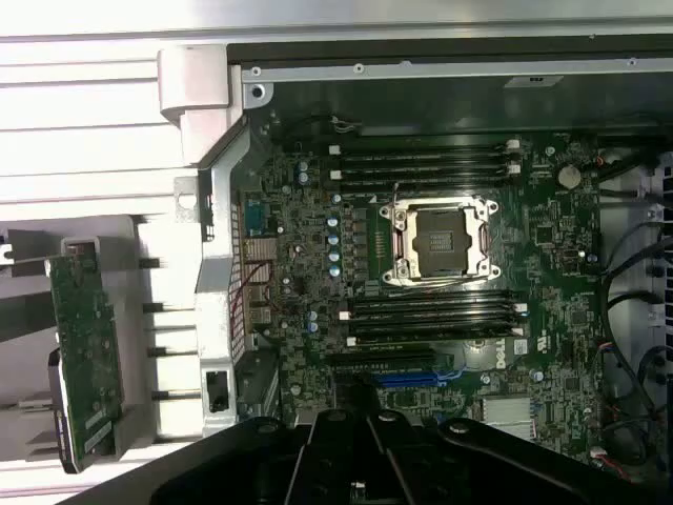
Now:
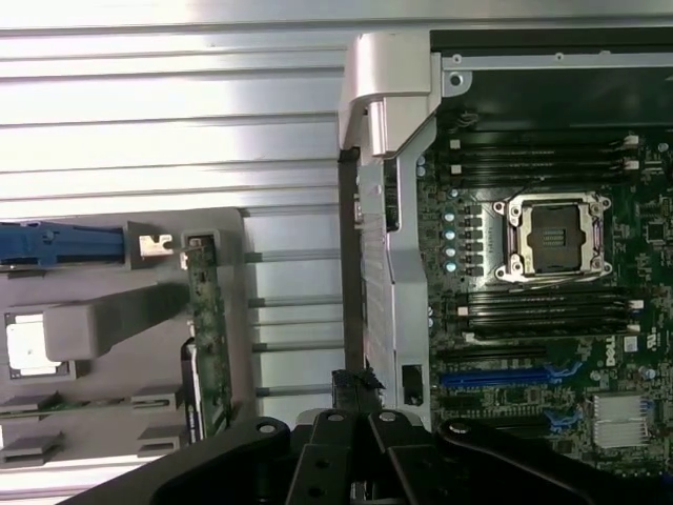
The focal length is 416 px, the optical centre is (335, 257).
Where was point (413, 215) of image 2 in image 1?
[225, 224]
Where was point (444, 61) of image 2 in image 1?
[243, 74]
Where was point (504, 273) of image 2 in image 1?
[391, 277]
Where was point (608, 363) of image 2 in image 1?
[498, 366]
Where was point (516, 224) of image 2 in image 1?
[402, 228]
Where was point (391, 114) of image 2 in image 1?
[193, 126]
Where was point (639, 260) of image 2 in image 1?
[528, 263]
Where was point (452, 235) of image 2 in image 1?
[336, 240]
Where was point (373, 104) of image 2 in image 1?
[181, 117]
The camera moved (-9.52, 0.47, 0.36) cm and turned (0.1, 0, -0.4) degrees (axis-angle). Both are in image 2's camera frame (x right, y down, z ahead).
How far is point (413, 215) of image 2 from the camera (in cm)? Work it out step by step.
Match in image 1: (225, 224)
Lens distortion: small
With the camera's turn undone = (225, 224) rotated by (-0.1, 0, 0.4) degrees = (225, 224)
Parallax in x = 225 - 413 = -188 px
Pixels from centre = 225 - 335 = -110 px
Depth = (focal length * move right - pixels from centre * move ahead) / parallax = (416 * (-9.52) - (-110) * 0.36) / (-188) = (-3960.32 - (-39.6)) / (-188) = -3920.72 / (-188) = 20.9 cm
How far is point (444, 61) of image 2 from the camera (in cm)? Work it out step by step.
Match in image 1: (243, 74)
Lens distortion: small
With the camera's turn undone = (243, 74) rotated by (-0.1, 0, 0.4) degrees = (244, 74)
Parallax in x = 244 - 444 = -200 px
Pixels from centre = 244 - 335 = -91 px
Depth = (focal length * move right - pixels from centre * move ahead) / parallax = (416 * (-9.52) - (-91) * 0.36) / (-200) = (-3960.32 - (-32.76)) / (-200) = -3927.56 / (-200) = 19.6 cm
